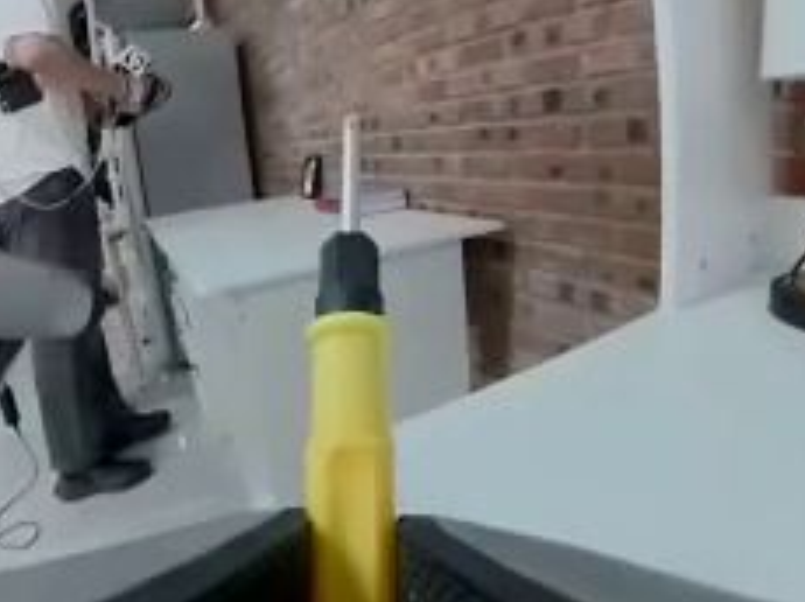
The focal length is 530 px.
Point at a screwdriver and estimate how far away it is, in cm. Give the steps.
Pixel: (348, 453)
Edges: (308, 452), (392, 450)
Span in the image = sqrt((392 - 308)^2 + (452 - 450)^2) = 84 px
Physical span: about 1.8 cm
Depth = focal length * physical span / span in the image = 530 * 1.8 / 84 = 11.4 cm
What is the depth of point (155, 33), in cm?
205.4
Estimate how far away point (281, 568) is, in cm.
9.4
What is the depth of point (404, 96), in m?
1.299
